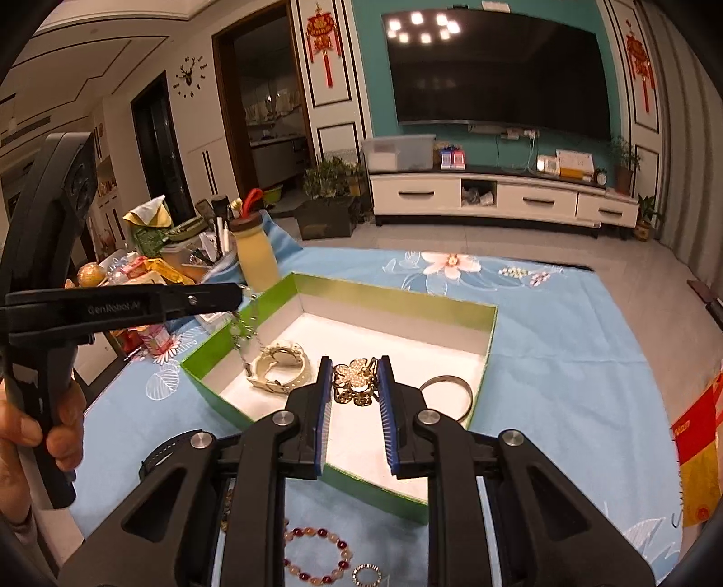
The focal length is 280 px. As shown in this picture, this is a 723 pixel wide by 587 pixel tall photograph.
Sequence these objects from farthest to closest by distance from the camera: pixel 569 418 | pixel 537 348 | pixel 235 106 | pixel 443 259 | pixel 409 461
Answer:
pixel 235 106 → pixel 443 259 → pixel 537 348 → pixel 569 418 → pixel 409 461

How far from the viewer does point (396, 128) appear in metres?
1.769

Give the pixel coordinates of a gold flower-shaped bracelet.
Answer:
(354, 383)

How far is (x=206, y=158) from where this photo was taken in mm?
2342

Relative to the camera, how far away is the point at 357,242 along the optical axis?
70.35 inches

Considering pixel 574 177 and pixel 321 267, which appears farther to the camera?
pixel 574 177

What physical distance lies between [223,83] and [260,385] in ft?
9.313

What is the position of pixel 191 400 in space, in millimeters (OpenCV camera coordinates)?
(-213, 137, 293)

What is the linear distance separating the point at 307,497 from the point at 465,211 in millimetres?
1814

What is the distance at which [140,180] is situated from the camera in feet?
8.650

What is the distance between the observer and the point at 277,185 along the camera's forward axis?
3.242m

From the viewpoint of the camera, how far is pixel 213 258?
1.696 ft

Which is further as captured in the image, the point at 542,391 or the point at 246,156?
the point at 246,156

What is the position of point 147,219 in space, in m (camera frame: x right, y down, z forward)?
(-0.526, -0.187, 0.535)

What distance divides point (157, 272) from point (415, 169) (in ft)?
5.318

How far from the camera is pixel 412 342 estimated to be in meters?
0.335

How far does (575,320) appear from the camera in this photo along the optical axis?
308 millimetres

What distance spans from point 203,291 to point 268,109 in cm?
444.8
